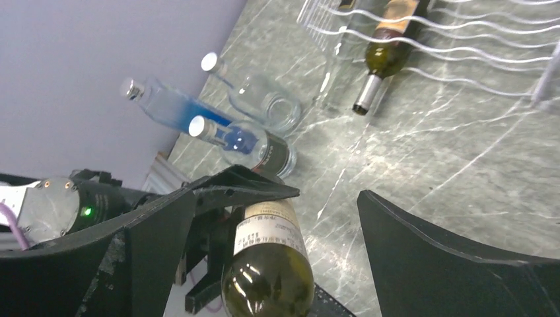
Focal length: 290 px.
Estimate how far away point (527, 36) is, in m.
0.450
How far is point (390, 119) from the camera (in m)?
0.535
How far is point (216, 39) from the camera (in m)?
0.858
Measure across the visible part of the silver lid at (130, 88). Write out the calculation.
Actual size ≈ 3.7 cm
Opposite edges: (122, 84), (142, 94)
Apparent size = sqrt((142 - 122)^2 + (94 - 84)^2) = 22 px
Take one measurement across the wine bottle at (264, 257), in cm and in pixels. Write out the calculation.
Actual size ≈ 5.8 cm
Opposite edges: (232, 257), (307, 257)
Apparent size = 307 - 232 = 75 px
